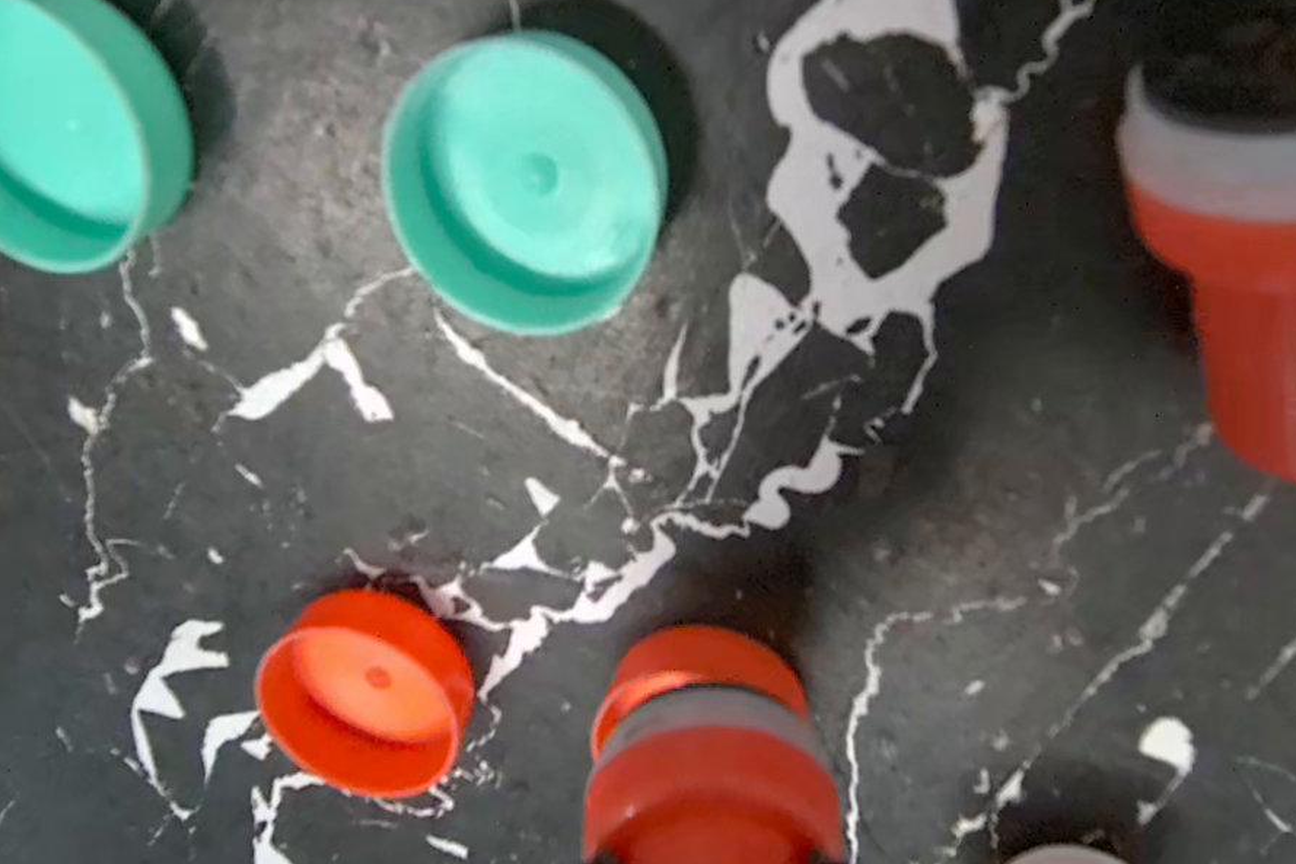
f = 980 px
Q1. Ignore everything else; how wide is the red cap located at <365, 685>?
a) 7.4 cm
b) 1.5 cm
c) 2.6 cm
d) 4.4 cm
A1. c)

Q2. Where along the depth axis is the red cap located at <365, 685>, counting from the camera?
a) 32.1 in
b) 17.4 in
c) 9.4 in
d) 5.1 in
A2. d)

